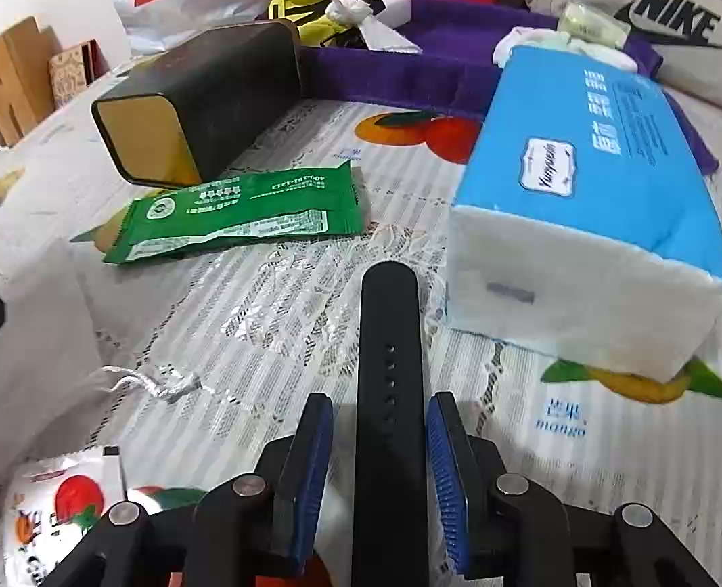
The real-world distance between point [295, 338] and point [518, 420] is approximately 8.0 cm.
Looking through the camera, point [507, 49] is about 27.8 cm away.
Point [49, 254] is at a depth of 19.6 cm.
Point [700, 455] has a depth from the camera of 9.9 cm.
Depth-wise, of point [327, 454] and point [295, 338], the nearer is point [327, 454].
Point [662, 512] is at a depth of 9.1 cm.
Relative to the camera, point [518, 420] sits at a depth of 11.9 cm.
